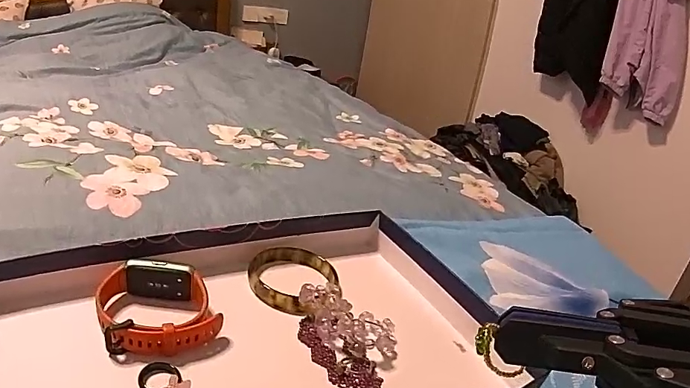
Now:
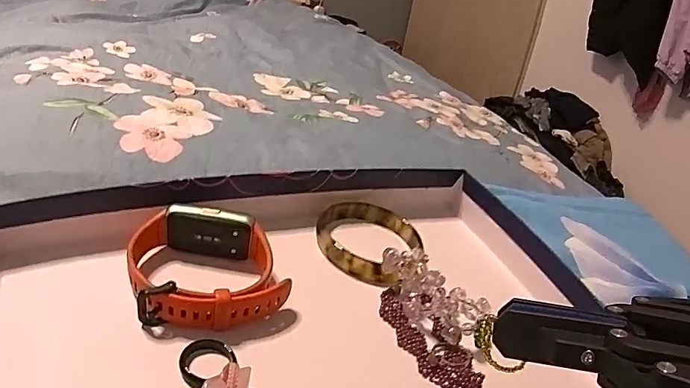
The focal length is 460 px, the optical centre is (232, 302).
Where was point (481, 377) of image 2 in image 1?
[380, 381]
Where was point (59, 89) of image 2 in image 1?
[30, 151]
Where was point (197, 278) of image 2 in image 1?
[150, 316]
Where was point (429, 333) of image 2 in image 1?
[339, 349]
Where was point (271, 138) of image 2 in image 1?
[220, 189]
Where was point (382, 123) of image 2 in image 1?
[327, 166]
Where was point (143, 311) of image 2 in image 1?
[109, 343]
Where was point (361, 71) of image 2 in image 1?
[309, 114]
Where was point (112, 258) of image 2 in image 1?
[83, 304]
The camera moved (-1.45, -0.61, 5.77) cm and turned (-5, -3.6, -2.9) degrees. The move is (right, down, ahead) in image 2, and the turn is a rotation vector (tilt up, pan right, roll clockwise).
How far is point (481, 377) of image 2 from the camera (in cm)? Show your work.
Match in image 1: (380, 381)
Lens distortion: too large to triangulate
Depth ~ 18.1 cm
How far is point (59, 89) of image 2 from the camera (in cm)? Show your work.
Match in image 1: (30, 151)
Lens distortion: too large to triangulate
Depth ~ 46.7 cm
